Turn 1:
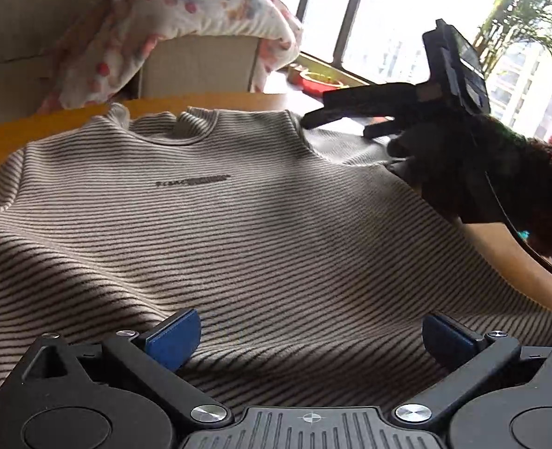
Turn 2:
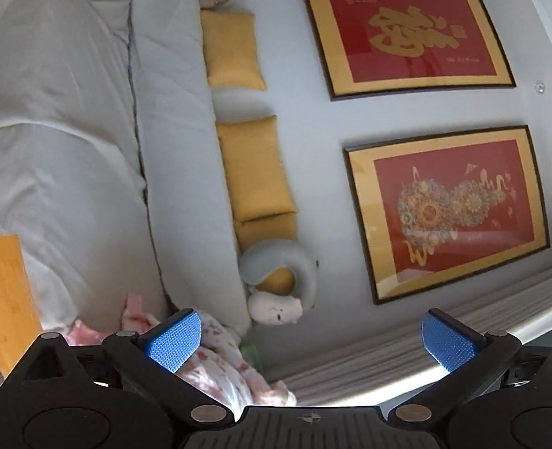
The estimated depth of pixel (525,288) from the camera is 48.6 inches.
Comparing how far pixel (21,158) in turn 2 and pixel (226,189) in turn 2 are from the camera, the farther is pixel (226,189) in turn 2.
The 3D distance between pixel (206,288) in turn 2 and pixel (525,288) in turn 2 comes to 52.9 inches.
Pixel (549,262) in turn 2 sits 58.1 inches from the camera.
